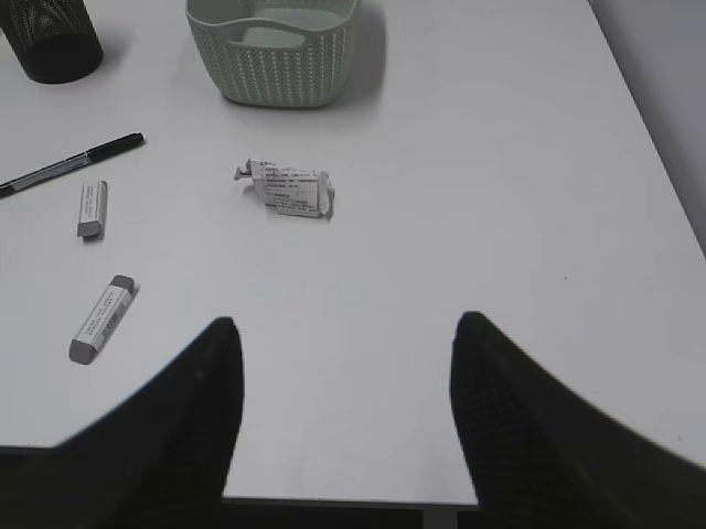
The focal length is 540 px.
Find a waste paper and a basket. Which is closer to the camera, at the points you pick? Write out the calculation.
Waste paper: at (289, 187), depth: about 42.4 cm
Basket: at (277, 56), depth: about 46.8 cm
Depths: 42.4 < 46.8
Closer to the camera: waste paper
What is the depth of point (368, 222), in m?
0.44
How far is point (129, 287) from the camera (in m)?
0.39
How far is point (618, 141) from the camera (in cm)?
50.4
